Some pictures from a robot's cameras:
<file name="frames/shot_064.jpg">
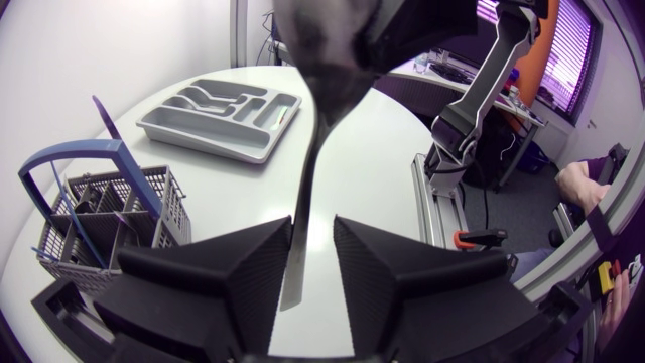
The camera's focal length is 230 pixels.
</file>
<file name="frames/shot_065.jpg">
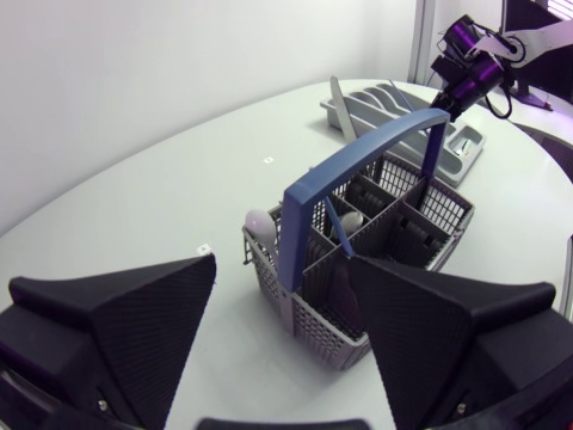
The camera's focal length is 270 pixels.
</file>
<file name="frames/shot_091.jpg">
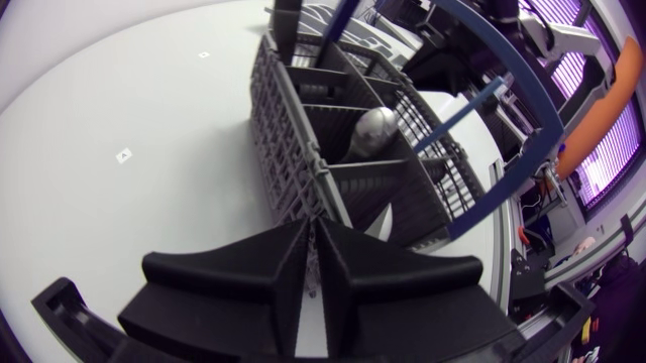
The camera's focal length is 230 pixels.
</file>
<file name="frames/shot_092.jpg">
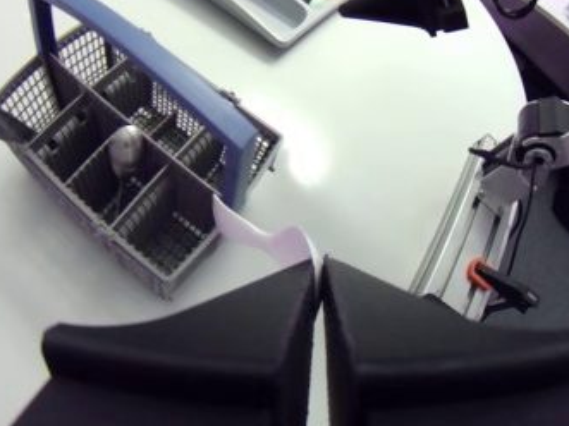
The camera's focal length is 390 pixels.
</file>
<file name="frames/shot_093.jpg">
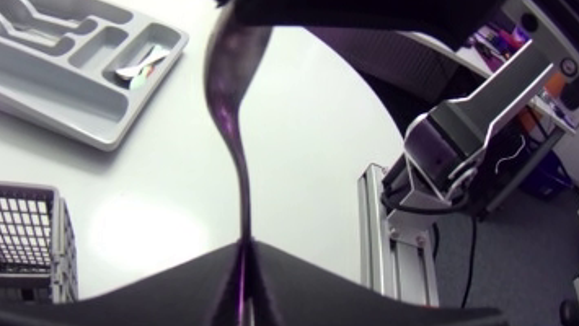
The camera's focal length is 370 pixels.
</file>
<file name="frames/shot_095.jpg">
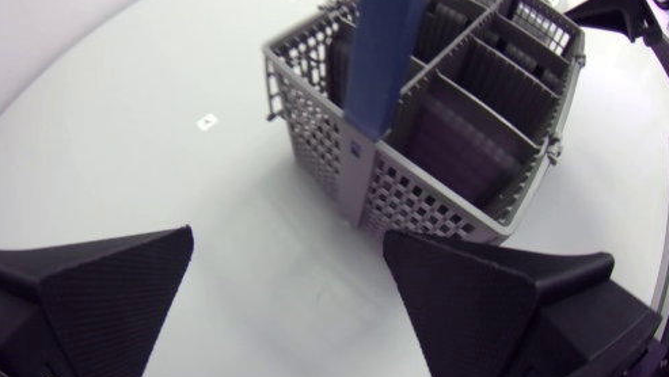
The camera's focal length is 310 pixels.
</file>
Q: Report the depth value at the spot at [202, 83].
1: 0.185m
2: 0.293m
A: 2
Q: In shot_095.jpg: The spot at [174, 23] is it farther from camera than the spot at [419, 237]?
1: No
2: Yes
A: 2
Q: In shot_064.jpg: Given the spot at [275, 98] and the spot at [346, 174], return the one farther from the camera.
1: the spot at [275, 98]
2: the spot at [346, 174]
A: 1
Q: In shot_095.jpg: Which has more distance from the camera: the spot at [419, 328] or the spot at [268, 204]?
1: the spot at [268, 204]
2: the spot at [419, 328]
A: 1
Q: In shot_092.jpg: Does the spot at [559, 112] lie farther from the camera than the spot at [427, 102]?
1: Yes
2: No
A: 2
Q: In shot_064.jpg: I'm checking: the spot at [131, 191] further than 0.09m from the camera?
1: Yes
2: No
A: 1
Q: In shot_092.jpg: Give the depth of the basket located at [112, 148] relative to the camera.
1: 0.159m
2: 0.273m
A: 2
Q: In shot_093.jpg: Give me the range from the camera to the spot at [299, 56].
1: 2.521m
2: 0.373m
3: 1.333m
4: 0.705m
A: 4
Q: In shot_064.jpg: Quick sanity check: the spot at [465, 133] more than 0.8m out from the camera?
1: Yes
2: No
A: 2
